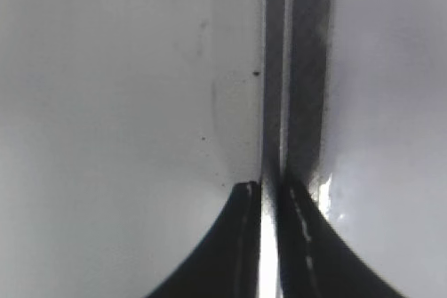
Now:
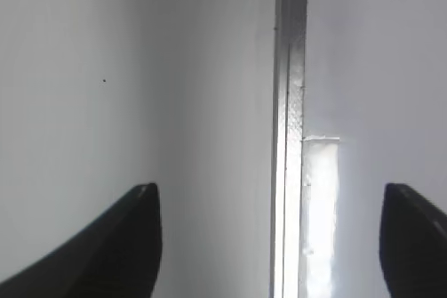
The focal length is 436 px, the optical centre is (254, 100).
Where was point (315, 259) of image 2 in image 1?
out of view
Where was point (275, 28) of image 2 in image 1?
[265, 72]
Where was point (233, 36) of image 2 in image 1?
[166, 88]
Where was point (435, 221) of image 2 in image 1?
on the gripper
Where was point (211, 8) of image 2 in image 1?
[108, 24]
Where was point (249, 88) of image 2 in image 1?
[209, 197]
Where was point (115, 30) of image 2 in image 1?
out of view
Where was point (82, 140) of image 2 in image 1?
out of view
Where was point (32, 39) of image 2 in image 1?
out of view
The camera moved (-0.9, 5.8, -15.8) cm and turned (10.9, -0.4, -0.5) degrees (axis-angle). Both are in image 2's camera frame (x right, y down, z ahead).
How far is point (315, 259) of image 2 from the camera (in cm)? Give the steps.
In image 1: out of view, so can't triangulate
Estimated depth ≈ 29.0 cm
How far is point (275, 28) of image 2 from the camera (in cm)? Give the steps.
In image 1: (265, 72)
Lens distortion: small
Without the rotation = (265, 72) rotated by (-10.9, 0.4, 0.5) degrees = (268, 155)
Shift in y = 155 - 28 = 127 px
Pixels from centre = 155 - 100 = 55 px
Depth = (focal length × move down - pixels from centre × move ahead) / shift = (436 × 5.8 - 55 × (-15.8)) / 127 = (2528.8 - (-869)) / 127 = 3397.8 / 127 = 26.8 cm
